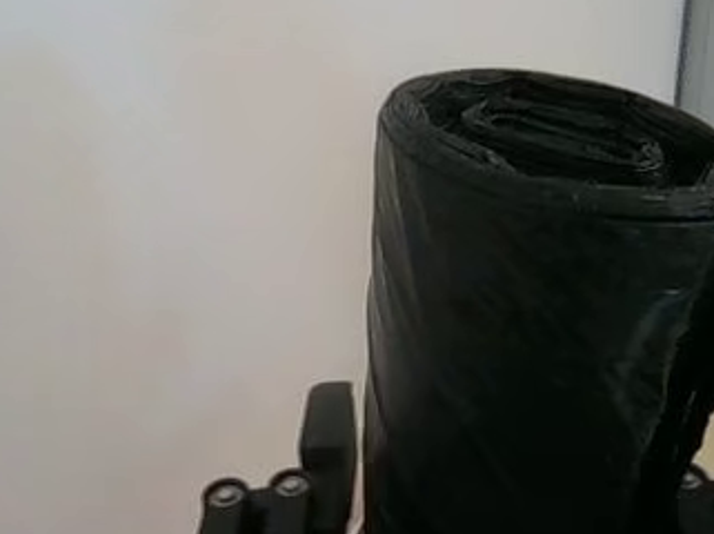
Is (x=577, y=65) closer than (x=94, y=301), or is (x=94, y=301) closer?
(x=94, y=301)

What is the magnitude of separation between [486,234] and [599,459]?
0.039 meters

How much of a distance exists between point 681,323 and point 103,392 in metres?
0.183

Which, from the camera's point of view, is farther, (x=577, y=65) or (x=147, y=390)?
(x=577, y=65)

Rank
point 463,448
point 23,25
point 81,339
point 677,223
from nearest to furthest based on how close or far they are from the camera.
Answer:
1. point 677,223
2. point 463,448
3. point 23,25
4. point 81,339

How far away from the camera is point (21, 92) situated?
0.209 meters

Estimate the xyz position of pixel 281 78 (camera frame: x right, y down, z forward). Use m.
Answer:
(-0.023, -0.060, 0.290)

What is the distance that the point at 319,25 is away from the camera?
0.982 ft

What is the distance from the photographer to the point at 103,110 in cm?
23.1

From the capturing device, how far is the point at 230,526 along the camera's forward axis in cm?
14.8

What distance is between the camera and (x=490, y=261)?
11.3 centimetres

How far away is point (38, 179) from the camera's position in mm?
220

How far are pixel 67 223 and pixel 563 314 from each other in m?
0.154

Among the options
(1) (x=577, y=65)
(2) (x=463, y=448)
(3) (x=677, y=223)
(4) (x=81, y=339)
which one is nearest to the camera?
(3) (x=677, y=223)

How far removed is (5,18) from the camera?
0.202 metres

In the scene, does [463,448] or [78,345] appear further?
[78,345]

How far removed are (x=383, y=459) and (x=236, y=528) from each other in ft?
0.096

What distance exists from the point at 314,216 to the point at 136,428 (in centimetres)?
10.1

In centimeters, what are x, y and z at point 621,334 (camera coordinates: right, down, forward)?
(3.5, 0.9, 11.3)

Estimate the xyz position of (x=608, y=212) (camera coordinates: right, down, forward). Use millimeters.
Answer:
(31, -7, 105)

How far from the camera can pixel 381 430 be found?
13.8cm

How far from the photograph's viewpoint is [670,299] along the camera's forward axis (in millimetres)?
111

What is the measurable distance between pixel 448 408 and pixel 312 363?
22.4 centimetres
